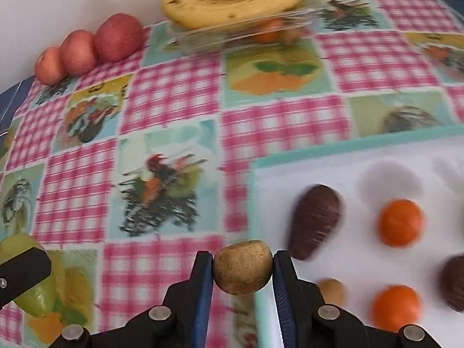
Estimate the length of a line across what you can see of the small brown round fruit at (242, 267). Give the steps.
Physical size ≈ 2.2 cm
Edge pixels: (237, 243), (249, 293)
Apparent size = √((249 - 237)² + (293 - 243)²) = 51 px
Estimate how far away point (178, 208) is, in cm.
25.4
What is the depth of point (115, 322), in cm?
21.6
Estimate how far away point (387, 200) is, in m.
0.213
